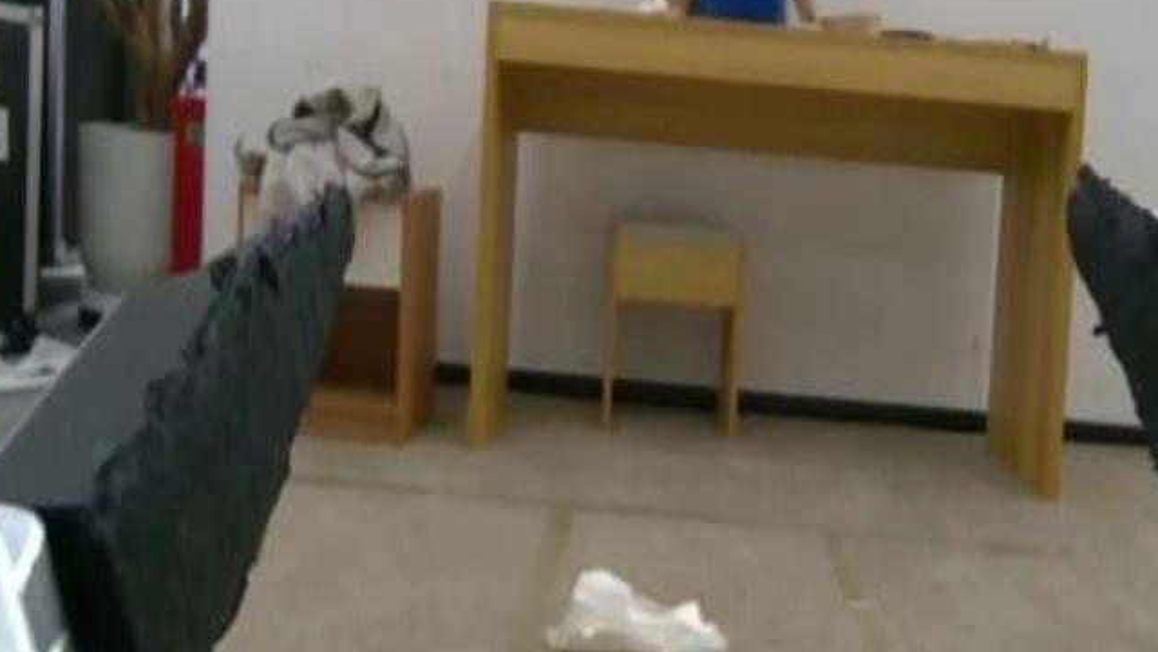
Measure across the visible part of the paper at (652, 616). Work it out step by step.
Physical size ≈ 21.3 cm
Opposite edges: (565, 611), (709, 620)
Size in the image = √((709 − 565)² + (620 − 611)²) = 144 px
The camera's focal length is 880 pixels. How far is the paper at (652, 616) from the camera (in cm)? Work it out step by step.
Distance = focal length × physical size ÷ size in the image = 880 × 21.3 ÷ 144 = 130.2 cm
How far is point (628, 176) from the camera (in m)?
2.511
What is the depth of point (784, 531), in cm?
175.5
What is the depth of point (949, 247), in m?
2.486
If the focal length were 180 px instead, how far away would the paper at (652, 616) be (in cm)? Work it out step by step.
Distance = focal length × physical size ÷ size in the image = 180 × 21.3 ÷ 144 = 26.6 cm
